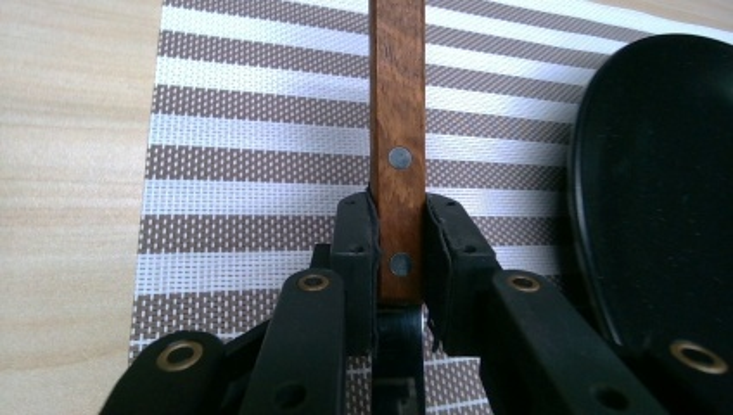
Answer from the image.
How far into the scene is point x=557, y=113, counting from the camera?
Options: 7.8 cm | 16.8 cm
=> 16.8 cm
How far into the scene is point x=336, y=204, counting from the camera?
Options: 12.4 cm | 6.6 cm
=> 12.4 cm
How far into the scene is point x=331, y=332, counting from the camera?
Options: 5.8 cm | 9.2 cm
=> 5.8 cm
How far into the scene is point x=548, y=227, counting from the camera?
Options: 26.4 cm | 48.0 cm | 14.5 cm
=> 14.5 cm
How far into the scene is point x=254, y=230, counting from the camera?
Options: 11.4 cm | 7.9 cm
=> 11.4 cm
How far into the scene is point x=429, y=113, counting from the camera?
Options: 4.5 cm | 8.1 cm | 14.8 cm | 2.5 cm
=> 14.8 cm
